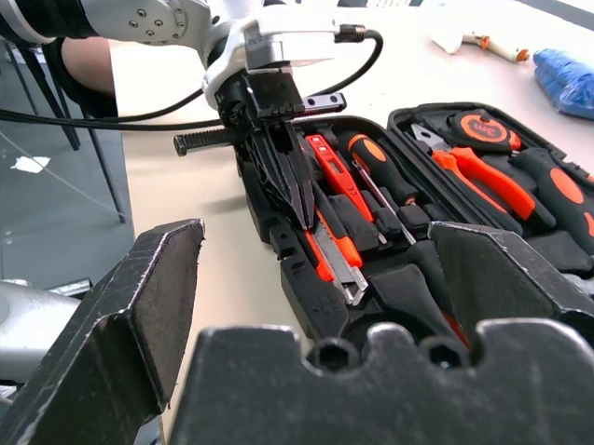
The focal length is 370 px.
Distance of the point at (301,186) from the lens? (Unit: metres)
I'd say 0.243 metres.
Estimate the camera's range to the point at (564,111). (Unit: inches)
The camera is 17.7 inches from the point at (564,111).
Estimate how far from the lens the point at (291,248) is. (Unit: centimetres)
Its depth is about 22.8 centimetres.
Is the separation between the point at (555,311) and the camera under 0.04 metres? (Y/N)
N
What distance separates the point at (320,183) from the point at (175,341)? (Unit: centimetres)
Straight line: 22.7 centimetres.
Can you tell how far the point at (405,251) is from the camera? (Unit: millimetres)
Its depth is about 249 millimetres.
